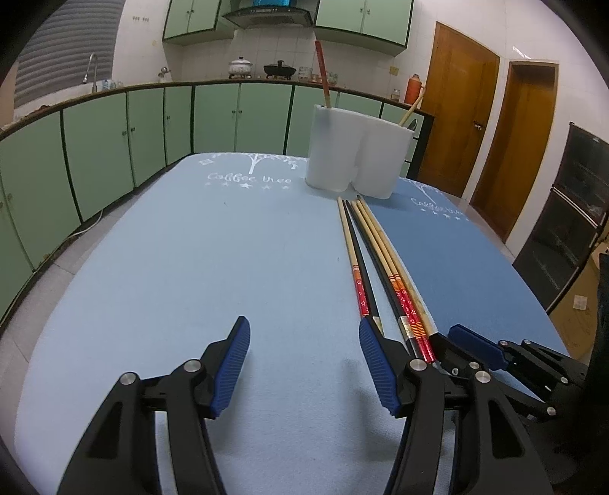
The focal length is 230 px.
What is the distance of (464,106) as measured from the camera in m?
1.673

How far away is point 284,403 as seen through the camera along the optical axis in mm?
109

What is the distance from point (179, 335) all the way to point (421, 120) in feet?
6.899

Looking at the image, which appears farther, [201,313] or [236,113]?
[236,113]

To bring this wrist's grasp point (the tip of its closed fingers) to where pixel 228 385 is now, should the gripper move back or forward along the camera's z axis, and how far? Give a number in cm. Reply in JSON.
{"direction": "back", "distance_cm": 5.7}

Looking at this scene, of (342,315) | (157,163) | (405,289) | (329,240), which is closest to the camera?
(342,315)

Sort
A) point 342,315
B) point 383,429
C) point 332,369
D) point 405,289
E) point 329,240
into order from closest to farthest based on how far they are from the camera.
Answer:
point 383,429, point 332,369, point 342,315, point 405,289, point 329,240

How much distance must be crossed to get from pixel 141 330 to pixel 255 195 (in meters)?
0.217

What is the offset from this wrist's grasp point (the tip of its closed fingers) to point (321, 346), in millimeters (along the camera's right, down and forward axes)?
(11, 21, 10)

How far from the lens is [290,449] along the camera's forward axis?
88mm

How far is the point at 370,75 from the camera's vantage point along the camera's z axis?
1.710m

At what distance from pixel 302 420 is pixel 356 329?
0.074m

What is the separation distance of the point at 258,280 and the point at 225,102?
6.834 ft

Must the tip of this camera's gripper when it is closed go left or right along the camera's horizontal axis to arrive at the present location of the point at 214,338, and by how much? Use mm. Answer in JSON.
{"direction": "left", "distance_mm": 56}

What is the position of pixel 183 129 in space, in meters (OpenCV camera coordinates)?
(-1.072, -1.146, 1.633)

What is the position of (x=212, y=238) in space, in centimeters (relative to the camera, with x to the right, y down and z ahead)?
(-8.7, -2.0, 21.0)

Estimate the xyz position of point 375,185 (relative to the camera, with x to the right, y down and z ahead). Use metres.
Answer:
(0.109, -0.114, 0.336)

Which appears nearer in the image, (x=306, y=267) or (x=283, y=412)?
(x=283, y=412)

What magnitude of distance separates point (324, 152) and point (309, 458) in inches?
12.92

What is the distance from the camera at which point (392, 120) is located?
5.111 ft

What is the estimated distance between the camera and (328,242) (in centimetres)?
23.1

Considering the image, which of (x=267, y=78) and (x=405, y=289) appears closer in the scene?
(x=405, y=289)

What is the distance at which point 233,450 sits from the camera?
0.271 ft

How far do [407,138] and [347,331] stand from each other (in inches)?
11.23

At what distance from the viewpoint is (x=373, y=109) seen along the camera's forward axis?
1.530 m

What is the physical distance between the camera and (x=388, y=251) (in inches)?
9.17

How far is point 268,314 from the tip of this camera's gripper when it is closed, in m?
0.034
